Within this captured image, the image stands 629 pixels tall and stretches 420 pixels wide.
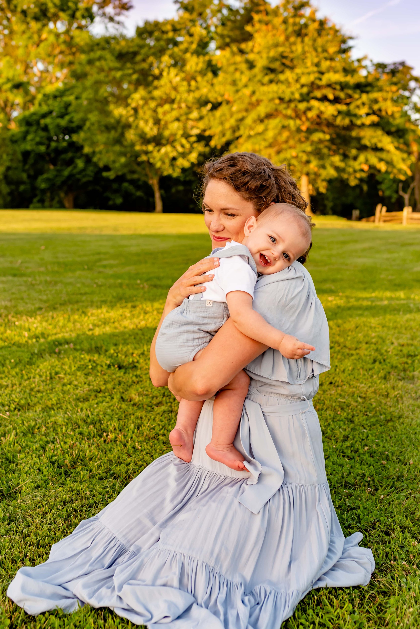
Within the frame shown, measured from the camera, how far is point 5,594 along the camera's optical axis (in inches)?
81.5

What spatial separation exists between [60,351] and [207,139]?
102 feet

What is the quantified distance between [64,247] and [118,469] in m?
11.2

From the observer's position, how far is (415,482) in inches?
118

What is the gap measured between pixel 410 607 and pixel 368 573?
7.8 inches

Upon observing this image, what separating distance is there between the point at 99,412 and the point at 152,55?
33344mm

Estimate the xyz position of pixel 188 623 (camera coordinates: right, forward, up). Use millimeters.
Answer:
(-77, 1742, -1105)

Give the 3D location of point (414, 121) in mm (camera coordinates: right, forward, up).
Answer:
(13169, 31453, 12459)

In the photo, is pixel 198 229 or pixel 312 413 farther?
pixel 198 229

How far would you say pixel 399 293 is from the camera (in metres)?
8.27

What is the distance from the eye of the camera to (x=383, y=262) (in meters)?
11.9

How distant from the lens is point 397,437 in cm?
357

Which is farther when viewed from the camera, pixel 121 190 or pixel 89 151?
pixel 121 190

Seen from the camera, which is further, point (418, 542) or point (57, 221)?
point (57, 221)

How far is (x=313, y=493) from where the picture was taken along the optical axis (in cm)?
207

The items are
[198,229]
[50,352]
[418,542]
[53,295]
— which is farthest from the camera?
[198,229]

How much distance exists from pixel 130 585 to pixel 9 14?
1822 inches

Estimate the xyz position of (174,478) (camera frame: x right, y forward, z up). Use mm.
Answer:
(-157, 2146, -723)

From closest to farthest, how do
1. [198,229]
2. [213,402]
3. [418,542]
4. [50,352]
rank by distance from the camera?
[213,402], [418,542], [50,352], [198,229]

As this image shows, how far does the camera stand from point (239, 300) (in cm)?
182

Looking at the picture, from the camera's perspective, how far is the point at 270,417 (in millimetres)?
2018

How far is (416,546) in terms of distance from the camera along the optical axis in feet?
7.93

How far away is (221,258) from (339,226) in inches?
833
